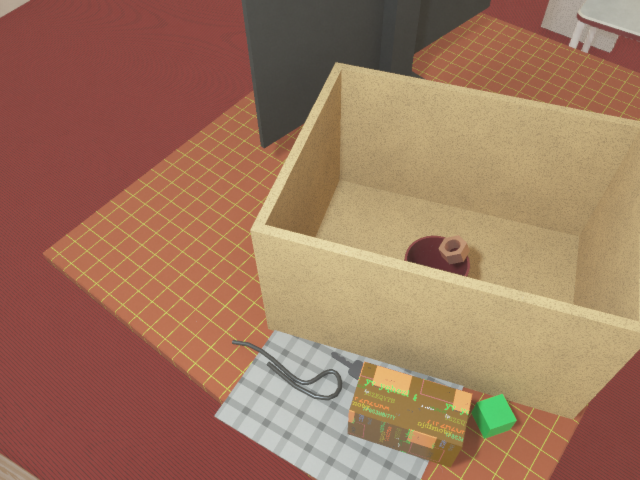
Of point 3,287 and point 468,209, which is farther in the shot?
point 3,287

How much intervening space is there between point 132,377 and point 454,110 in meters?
1.371

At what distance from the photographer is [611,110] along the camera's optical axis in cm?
104.5

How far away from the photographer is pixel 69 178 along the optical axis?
7.397 ft

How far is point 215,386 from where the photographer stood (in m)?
0.745

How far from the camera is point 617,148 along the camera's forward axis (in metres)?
0.734

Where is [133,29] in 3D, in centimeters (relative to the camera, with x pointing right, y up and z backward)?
(-90.8, 102.5, -283.9)

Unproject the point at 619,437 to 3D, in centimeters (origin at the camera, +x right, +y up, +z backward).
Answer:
(83.8, -55.3, -163.3)

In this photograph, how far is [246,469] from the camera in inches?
62.84

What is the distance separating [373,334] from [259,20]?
409 mm

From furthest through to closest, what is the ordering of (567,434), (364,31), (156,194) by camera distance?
1. (156,194)
2. (364,31)
3. (567,434)

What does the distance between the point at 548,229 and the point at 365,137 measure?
311mm

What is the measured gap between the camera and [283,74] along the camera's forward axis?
31.79 inches

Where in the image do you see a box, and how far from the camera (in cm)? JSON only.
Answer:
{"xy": [409, 414], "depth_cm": 63.6}

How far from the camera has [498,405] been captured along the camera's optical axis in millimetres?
690

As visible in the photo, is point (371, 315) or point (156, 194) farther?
point (156, 194)

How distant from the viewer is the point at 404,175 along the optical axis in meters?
0.894

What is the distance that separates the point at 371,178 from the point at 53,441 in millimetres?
1292
